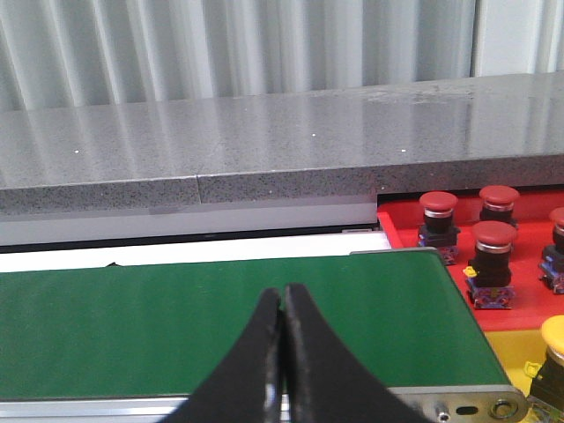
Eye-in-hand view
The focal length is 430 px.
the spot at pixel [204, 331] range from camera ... 12.0 inches
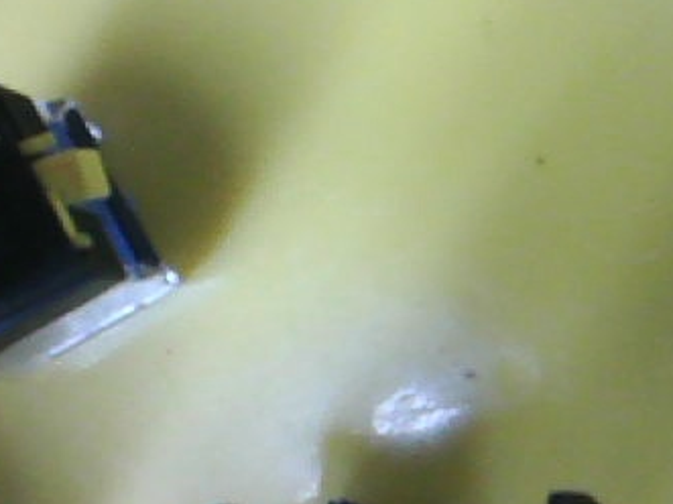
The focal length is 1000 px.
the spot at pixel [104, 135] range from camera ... 6.5 inches
